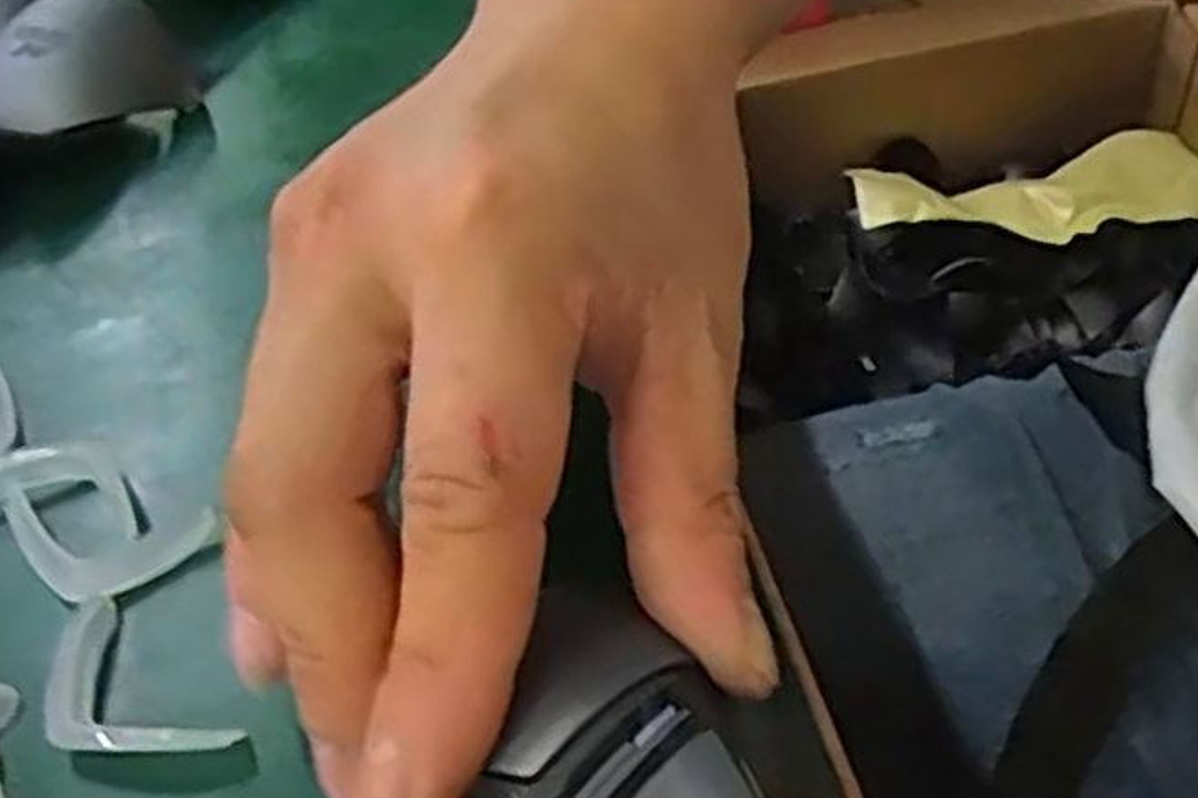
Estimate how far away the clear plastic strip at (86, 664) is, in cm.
23.2
